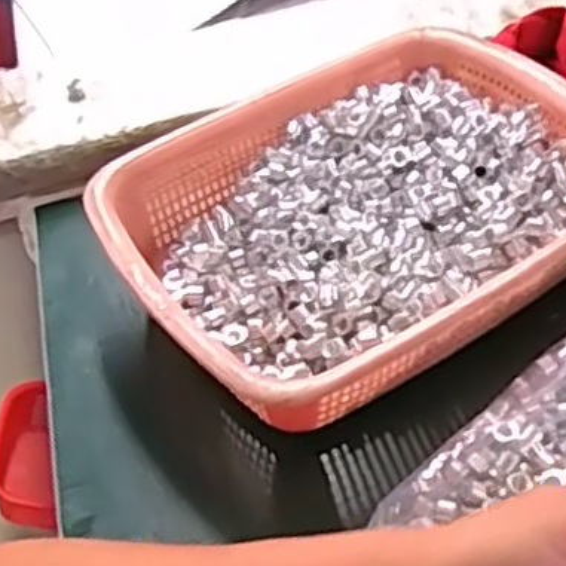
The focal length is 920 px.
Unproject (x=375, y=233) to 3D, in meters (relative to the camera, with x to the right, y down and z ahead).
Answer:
(0.055, -0.029, 0.551)

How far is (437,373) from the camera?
51.6 cm

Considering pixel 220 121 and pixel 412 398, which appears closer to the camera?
pixel 412 398

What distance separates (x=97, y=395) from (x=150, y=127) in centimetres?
20.6

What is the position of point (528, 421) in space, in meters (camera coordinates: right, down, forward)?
(0.125, 0.071, 0.467)

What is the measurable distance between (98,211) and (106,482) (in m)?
0.151

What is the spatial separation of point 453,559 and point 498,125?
1.069 feet

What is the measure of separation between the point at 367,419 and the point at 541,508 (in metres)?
0.175

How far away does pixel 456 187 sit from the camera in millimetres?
562

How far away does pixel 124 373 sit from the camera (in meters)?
0.538

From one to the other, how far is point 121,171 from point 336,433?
0.200 m

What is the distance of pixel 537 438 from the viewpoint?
466mm

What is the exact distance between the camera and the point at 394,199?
0.571 metres

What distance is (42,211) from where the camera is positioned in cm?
63.6

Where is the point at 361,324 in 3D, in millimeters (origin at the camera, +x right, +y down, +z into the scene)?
(44, 23, 507)

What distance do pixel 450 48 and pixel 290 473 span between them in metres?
0.307

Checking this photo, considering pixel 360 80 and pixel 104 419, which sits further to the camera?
pixel 360 80

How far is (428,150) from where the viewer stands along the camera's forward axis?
22.92 inches

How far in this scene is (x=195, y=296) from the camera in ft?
1.798

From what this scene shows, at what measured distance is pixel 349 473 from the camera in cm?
50.3
